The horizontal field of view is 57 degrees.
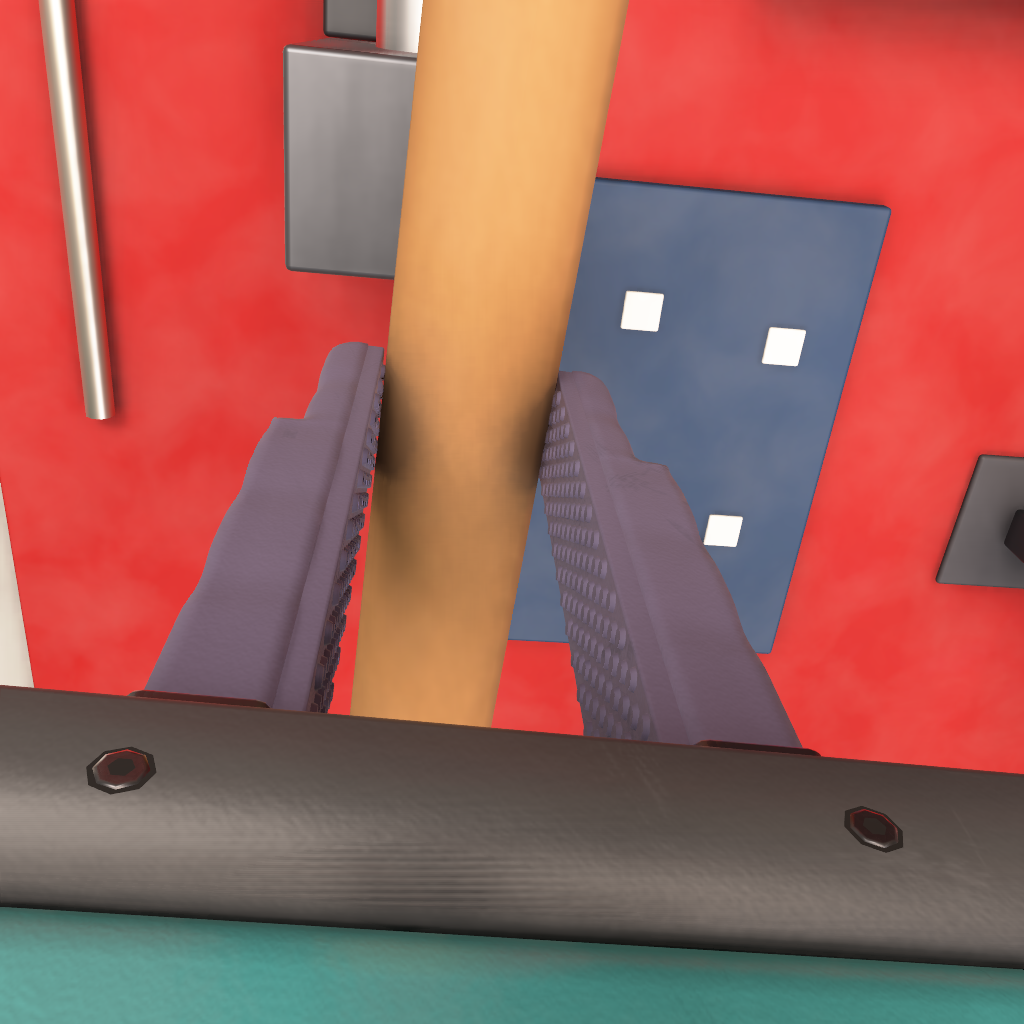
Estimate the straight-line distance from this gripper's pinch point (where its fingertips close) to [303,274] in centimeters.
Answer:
21.1

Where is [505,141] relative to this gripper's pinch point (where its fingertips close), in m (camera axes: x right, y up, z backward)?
(0.009, 0.041, 0.046)

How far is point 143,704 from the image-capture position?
7.6cm

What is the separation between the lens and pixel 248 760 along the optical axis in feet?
0.24

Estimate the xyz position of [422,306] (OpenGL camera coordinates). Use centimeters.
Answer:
(-1.7, 3.9, -17.8)

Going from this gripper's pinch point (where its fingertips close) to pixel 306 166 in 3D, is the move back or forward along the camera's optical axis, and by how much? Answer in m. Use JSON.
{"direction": "forward", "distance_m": 0.056}

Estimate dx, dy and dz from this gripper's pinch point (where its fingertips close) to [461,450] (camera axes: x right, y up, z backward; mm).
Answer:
(0, -10, 20)

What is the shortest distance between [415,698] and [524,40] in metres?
0.14

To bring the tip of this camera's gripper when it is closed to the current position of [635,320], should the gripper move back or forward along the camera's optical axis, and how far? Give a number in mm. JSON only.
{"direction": "forward", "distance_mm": 188}

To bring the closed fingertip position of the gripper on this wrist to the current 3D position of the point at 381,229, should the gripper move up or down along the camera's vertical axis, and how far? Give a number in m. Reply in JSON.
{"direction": "up", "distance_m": 0.059}

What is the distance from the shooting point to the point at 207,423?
1.369 feet

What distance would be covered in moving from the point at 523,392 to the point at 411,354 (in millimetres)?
23

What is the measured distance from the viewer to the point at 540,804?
73 millimetres

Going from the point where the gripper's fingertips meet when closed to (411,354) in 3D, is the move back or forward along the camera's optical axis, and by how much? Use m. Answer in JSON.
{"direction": "back", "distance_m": 0.024}

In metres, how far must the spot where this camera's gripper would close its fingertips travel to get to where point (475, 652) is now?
0.05

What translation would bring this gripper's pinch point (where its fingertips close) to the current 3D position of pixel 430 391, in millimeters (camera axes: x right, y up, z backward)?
(-5, 1, 24)

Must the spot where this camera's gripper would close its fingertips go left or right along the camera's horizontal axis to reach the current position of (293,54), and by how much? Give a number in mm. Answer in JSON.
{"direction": "left", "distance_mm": 47}

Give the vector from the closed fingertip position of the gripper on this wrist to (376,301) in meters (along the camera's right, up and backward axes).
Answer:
(-0.046, 0.066, -0.189)

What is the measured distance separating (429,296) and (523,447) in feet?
0.12

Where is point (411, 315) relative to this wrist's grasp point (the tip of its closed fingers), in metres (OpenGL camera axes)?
(-0.009, 0.015, 0.027)
